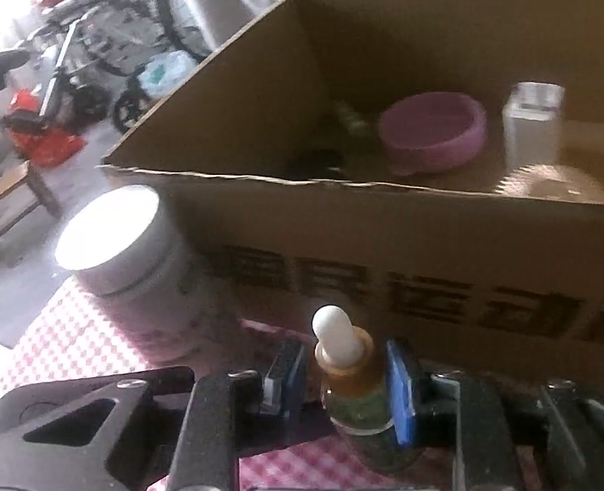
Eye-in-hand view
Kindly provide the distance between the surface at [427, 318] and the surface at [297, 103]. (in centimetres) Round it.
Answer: 21 cm
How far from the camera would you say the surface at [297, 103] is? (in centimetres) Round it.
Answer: 35 cm
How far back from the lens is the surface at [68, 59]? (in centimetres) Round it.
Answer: 136 cm
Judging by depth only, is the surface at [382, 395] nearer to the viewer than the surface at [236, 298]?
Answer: yes
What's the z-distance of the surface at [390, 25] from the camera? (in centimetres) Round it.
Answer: 32 cm
